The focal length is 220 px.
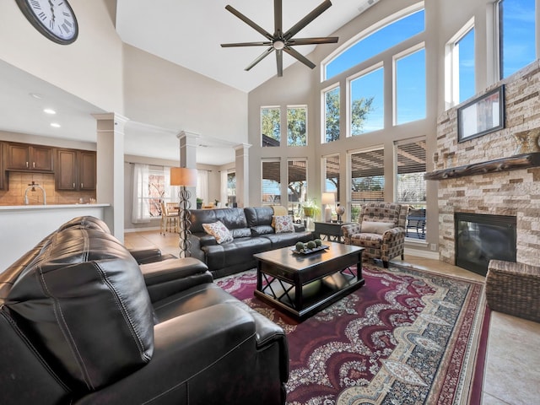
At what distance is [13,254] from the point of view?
8.11 feet

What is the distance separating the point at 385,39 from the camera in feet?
15.4

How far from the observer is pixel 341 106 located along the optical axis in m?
5.39

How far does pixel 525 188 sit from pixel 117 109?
19.2 feet

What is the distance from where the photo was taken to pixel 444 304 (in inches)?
87.9

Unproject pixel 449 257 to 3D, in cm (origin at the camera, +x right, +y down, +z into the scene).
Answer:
(292, 90, 358)

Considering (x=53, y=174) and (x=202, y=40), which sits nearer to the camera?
(x=202, y=40)

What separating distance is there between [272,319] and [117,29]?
16.2ft

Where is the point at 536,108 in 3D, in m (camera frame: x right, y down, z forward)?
(2.95, -1.04, 2.44)

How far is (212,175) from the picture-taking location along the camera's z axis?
886cm

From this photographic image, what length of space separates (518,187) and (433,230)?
1.52 metres

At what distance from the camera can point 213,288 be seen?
1618mm

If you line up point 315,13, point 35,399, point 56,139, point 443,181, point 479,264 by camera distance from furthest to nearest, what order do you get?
point 56,139 → point 443,181 → point 479,264 → point 315,13 → point 35,399

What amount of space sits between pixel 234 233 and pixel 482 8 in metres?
4.91

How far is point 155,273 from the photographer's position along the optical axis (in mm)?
1500

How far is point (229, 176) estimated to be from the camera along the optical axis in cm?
881

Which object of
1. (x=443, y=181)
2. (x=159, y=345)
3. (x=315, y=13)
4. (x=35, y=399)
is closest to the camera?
(x=35, y=399)

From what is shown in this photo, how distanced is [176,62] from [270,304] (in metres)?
4.83

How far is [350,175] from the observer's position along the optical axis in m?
5.32

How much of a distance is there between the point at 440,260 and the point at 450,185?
1280 mm

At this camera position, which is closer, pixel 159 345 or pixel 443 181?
pixel 159 345

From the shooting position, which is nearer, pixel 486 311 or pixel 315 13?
pixel 486 311

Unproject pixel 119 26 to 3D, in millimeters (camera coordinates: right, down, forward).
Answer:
(-2463, -2877, 3596)
